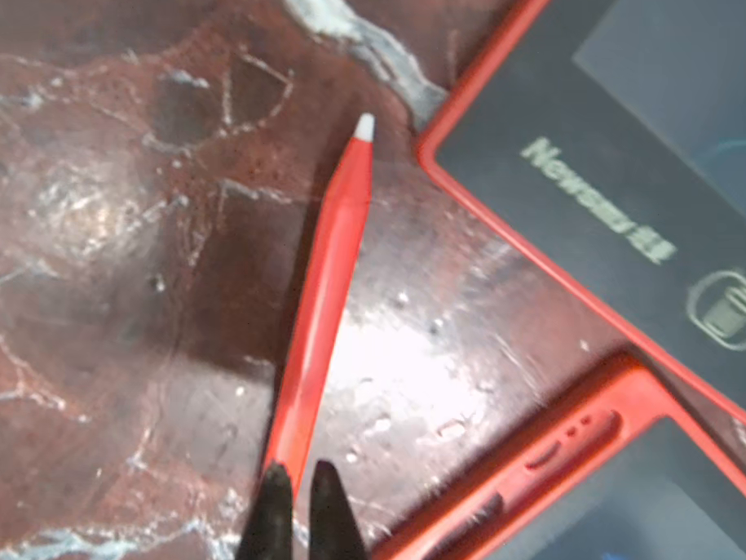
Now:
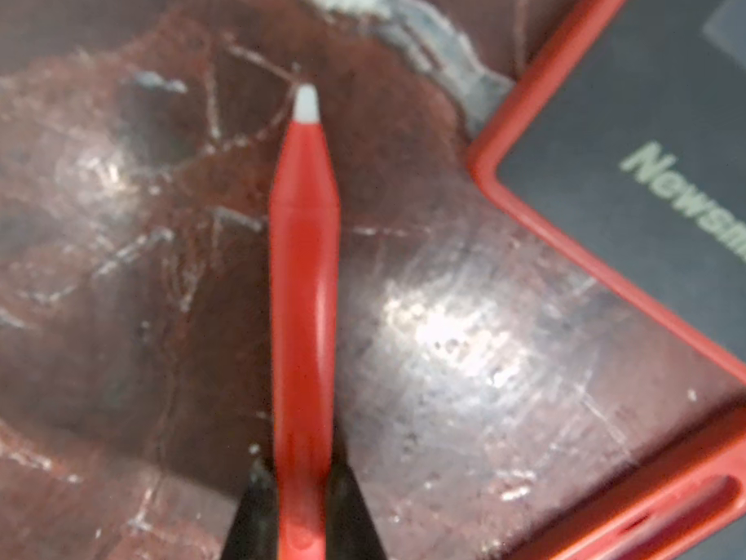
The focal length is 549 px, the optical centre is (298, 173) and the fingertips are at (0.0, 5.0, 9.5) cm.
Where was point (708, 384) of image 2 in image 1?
[596, 337]
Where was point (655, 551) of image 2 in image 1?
[561, 480]
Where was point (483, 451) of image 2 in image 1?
[425, 394]
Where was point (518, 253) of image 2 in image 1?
[452, 223]
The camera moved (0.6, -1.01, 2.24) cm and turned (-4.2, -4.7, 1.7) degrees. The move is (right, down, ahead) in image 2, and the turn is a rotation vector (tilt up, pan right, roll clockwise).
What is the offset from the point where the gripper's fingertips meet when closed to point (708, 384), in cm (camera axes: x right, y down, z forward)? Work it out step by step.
Match in image 1: (596, 337)
Lens distortion: small
With the camera's turn undone = (596, 337) rotated by (4.2, 4.7, -1.7) degrees = (655, 291)
Disparity in y = 291 - 384 = -93 px
Pixels from centre = 291 - 173 = 118 px
Depth = (focal length × move down - pixels from centre × move ahead) / disparity = (549 × (-1.01) - 118 × 2.24) / (-93) = (-554.49 - 264.32) / (-93) = -818.81 / (-93) = 8.8 cm
Right of the camera ≈ 6.6 cm
Down from the camera ≈ 3.2 cm
Offset = (right, down, depth) - fingertips = (6.6, 3.2, 8.8) - (0.0, 5.0, 9.5) = (6.6, -1.8, -0.7) cm
Would closing now pinch that exact spot? no
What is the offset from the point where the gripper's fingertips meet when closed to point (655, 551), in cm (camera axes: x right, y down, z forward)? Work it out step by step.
Match in image 1: (561, 480)
Lens distortion: small
With the camera's turn undone = (561, 480) rotated by (4.2, 4.7, -1.7) degrees = (616, 433)
Disparity in y = 433 - 551 = -118 px
Pixels from centre = 433 - 173 = 260 px
Depth = (focal length × move down - pixels from centre × move ahead) / disparity = (549 × (-1.01) - 260 × 2.24) / (-118) = (-554.49 - 582.4) / (-118) = -1136.89 / (-118) = 9.6 cm
Right of the camera ≈ 6.3 cm
Down from the camera ≈ 6.2 cm
Offset = (right, down, depth) - fingertips = (6.3, 6.2, 9.6) - (0.0, 5.0, 9.5) = (6.3, 1.2, 0.1) cm
Would closing now pinch that exact spot? no
